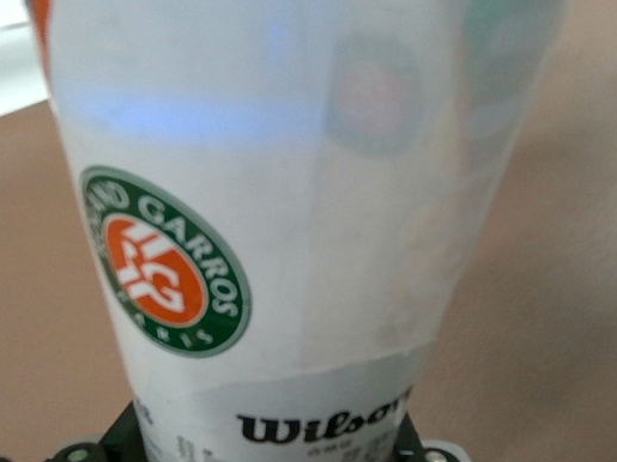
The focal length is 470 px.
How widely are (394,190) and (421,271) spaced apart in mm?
17

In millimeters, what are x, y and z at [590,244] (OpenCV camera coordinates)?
(170, 8, 282)

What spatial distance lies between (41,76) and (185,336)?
509mm

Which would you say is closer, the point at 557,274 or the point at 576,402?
the point at 576,402

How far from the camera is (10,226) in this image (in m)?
0.293

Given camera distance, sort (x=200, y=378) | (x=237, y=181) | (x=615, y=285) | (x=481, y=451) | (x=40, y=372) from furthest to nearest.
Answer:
(x=615, y=285) > (x=40, y=372) > (x=481, y=451) > (x=200, y=378) > (x=237, y=181)

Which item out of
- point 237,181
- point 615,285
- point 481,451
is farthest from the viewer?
point 615,285

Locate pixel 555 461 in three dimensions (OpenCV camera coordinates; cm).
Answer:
(10.1, 9.5, 18.6)

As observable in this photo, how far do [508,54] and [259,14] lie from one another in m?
0.035

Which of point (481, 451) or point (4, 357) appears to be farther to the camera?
point (4, 357)

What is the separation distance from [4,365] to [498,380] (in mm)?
237

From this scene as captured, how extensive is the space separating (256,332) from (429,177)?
36mm

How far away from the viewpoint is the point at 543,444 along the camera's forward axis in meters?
0.192

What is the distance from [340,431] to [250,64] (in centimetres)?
7.1

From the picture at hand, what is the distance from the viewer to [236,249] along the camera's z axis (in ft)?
0.217

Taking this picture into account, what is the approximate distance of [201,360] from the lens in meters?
0.080

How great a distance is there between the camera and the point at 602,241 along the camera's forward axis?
0.934 feet

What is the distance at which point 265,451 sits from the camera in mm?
90

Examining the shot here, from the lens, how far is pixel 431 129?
0.062 m

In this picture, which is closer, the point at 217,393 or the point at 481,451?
the point at 217,393

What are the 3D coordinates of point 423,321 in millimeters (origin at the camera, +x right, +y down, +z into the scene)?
(26, 21, 106)

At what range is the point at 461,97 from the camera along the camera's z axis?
63 mm

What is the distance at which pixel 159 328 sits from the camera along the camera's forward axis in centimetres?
7.9
